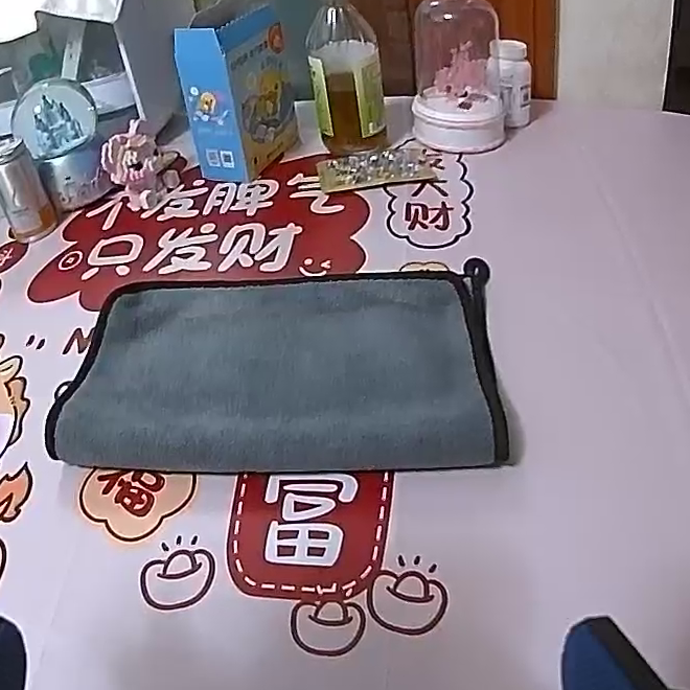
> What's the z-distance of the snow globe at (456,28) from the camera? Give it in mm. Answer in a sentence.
From the viewpoint of this photo, the snow globe at (456,28) is 538 millimeters away.
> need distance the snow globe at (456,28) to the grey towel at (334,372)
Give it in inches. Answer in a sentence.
The real-world distance between the snow globe at (456,28) and the grey towel at (334,372) is approximately 16.1 inches.
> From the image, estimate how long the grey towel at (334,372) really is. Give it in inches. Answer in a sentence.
At full length, the grey towel at (334,372) measures close to 11.8 inches.
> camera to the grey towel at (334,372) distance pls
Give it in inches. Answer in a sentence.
From where the picture was taken, the grey towel at (334,372) is about 16.9 inches away.
